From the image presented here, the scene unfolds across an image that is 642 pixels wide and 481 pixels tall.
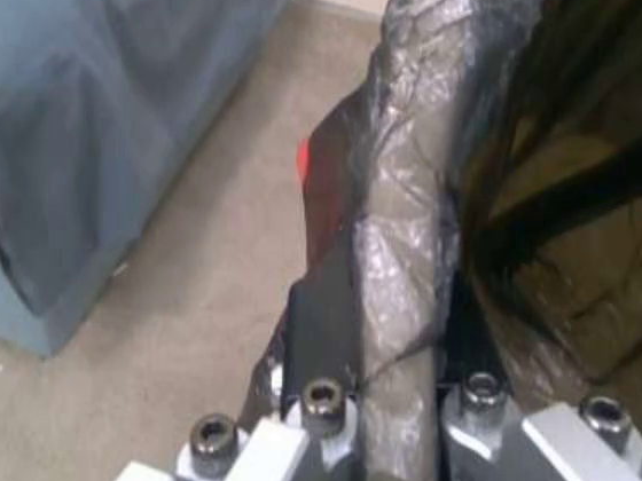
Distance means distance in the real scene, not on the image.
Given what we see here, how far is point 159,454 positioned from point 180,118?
0.864 feet

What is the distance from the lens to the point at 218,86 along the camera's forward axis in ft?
2.286

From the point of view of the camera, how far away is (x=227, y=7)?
0.682 m

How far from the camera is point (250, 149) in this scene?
83.9 centimetres

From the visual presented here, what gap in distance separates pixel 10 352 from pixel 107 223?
17.3 centimetres

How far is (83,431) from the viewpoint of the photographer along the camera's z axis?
0.536 m

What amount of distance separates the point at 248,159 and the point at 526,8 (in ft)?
2.346

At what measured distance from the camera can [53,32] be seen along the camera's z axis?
1.398 ft

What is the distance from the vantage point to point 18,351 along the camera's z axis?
1.904ft

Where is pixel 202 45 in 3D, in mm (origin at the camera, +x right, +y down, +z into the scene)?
(-135, -166, 636)

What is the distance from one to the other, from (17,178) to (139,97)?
0.142 meters

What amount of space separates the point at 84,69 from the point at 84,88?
0.038 ft

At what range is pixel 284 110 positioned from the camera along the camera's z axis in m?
0.914

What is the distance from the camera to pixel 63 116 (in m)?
0.431

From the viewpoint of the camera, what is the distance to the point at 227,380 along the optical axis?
0.591m

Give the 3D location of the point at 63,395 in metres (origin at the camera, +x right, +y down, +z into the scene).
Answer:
(-0.256, 0.116, 0.554)

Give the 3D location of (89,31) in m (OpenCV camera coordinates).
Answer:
(-0.187, -0.127, 0.453)

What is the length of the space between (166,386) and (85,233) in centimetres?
15.5
